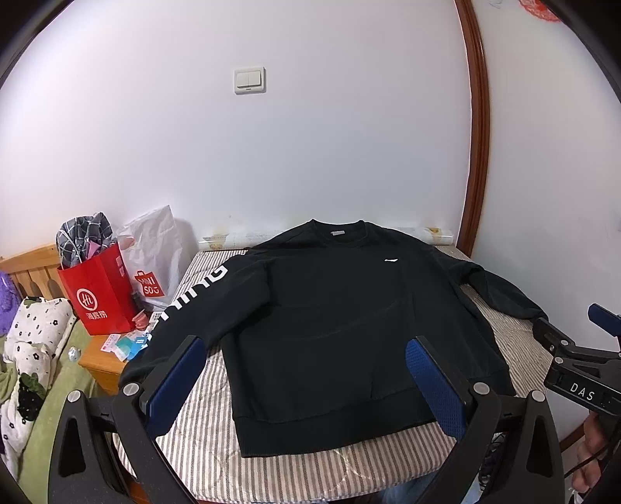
farther from viewpoint the point at x=340, y=131 vs the black long-sleeved sweatshirt at x=333, y=322:
the point at x=340, y=131
depth to the point at x=344, y=289:
52.2 cm
striped cover in view:
yes
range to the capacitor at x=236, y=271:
not found
